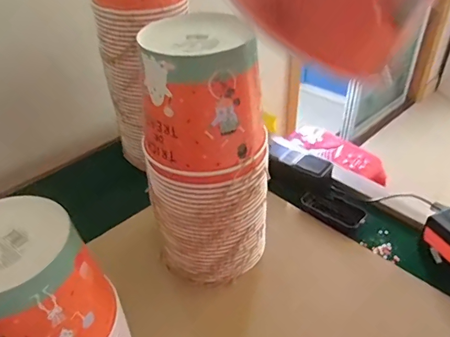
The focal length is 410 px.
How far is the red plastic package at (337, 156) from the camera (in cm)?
111.5
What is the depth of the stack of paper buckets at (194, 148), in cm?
54.1
